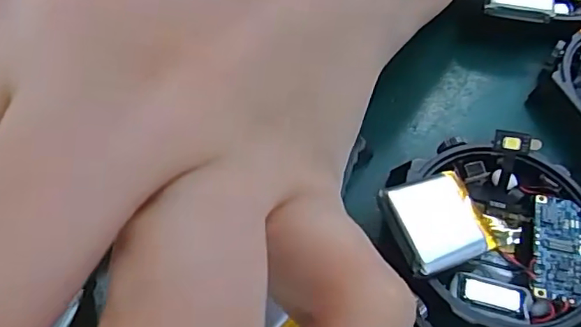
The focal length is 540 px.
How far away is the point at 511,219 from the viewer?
0.420 ft

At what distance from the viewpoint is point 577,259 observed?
0.379ft

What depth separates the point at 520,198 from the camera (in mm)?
130

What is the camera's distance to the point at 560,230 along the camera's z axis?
12.0cm

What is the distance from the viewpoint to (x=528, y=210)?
0.416 ft

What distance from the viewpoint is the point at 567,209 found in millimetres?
124

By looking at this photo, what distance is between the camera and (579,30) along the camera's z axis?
0.157 m

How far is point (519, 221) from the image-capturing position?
127 millimetres
